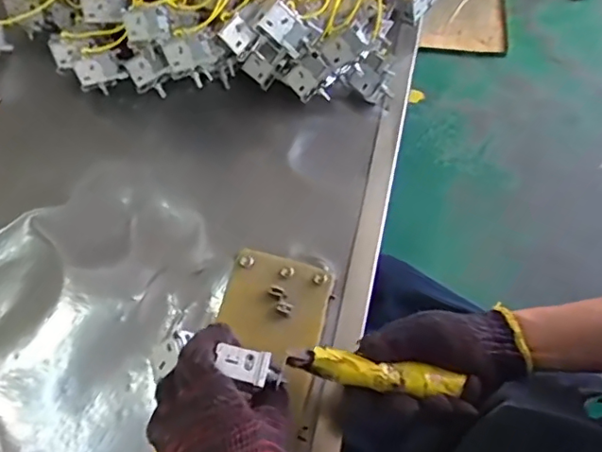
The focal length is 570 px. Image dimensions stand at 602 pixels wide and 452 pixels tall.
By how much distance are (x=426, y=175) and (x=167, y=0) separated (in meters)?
1.032

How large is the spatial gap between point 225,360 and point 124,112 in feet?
1.177

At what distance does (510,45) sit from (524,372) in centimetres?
152.4

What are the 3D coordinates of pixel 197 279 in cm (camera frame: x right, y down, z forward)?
(-10.0, 5.2, 55.1)

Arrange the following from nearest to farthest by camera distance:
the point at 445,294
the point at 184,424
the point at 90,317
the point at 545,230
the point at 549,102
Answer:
the point at 184,424 → the point at 90,317 → the point at 445,294 → the point at 545,230 → the point at 549,102

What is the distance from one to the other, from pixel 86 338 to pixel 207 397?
198 millimetres

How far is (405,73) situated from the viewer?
658 millimetres

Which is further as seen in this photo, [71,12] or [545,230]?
[545,230]

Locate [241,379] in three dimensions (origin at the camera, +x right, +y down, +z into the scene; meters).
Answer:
(-0.042, 0.109, 0.402)

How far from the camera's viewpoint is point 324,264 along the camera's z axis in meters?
0.559

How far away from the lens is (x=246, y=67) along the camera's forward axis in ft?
2.122

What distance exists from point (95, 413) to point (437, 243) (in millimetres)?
1129

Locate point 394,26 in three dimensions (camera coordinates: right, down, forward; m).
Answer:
(0.117, -0.249, 0.708)

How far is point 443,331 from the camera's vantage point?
1.407 ft

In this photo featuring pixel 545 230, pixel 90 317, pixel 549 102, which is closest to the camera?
pixel 90 317

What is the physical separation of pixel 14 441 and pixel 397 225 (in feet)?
3.661

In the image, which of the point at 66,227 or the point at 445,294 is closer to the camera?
the point at 66,227

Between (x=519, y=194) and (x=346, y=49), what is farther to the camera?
(x=519, y=194)

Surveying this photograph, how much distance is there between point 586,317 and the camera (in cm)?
44.6

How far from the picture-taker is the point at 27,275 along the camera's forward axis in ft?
1.823

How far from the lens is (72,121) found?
2.079ft

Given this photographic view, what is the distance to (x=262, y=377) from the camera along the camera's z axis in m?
0.405

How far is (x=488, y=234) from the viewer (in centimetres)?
149.7
